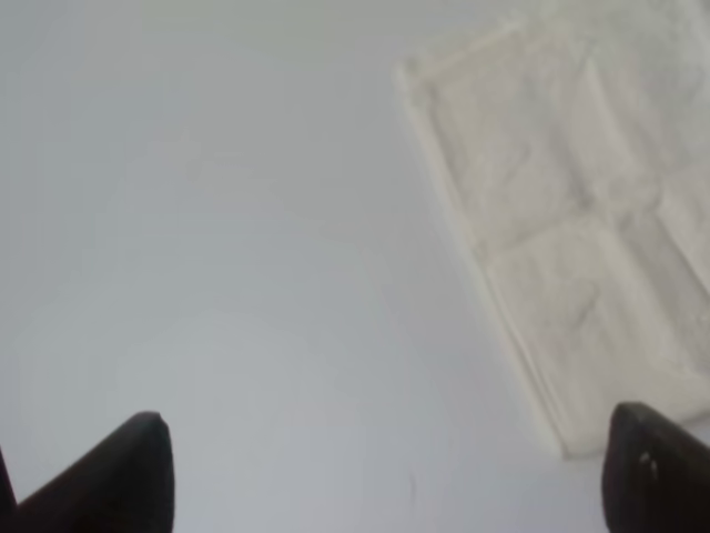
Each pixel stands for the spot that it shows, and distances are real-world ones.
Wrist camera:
1. How far apart, point to point, are the spot at (91,313) and the spot at (288,148)?
Close to 16.1 centimeters.
2. depth of the spot at (249,466)
About 38.1 centimeters from the camera.
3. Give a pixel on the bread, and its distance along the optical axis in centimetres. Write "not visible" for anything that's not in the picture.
not visible
4. Locate a cream towel and estimate the distance from the camera (centimetres). Write "not visible" for anything that's not in the picture.
(577,211), 36.0 centimeters
